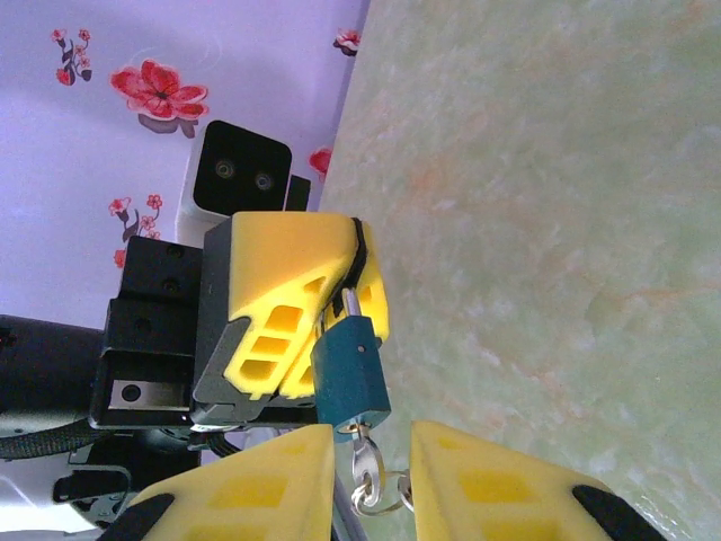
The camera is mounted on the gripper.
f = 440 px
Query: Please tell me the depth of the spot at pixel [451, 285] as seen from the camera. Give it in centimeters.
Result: Around 30.7 cm.
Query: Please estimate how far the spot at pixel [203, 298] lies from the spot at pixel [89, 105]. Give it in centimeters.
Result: Looks like 55.2 cm.
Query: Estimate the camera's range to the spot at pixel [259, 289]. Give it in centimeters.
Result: The spot at pixel [259, 289] sits about 11.3 cm away.
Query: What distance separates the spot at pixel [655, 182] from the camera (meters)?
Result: Roughly 0.188 m.
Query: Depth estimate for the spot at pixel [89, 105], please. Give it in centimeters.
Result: About 55.0 cm.
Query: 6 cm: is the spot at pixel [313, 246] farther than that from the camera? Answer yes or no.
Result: Yes
